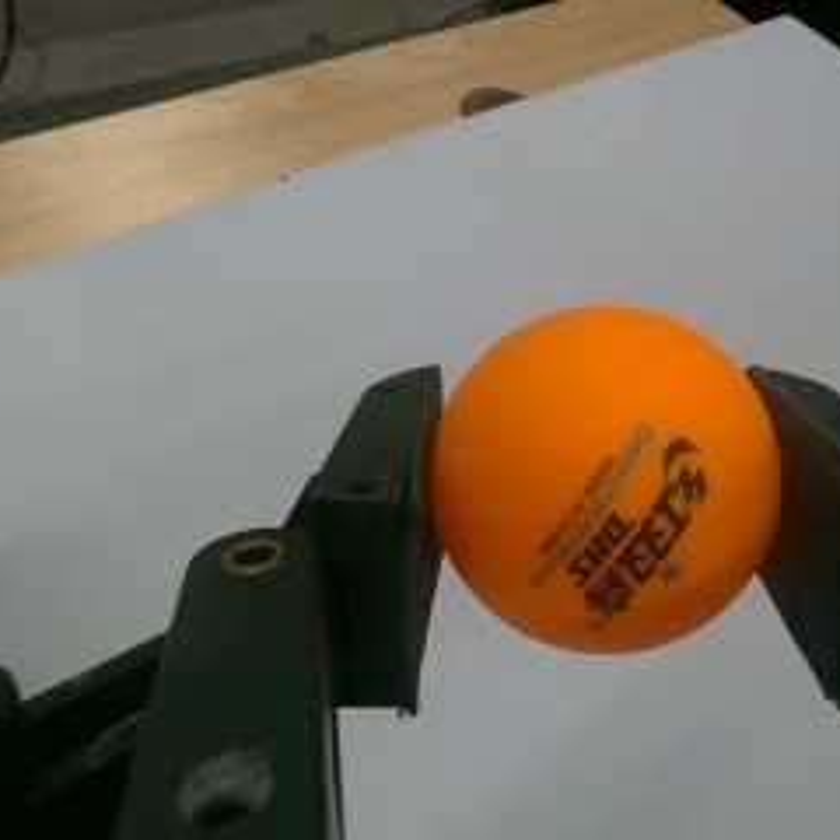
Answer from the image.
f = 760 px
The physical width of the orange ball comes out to 4.1 cm.
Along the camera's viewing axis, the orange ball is 8.1 cm out.
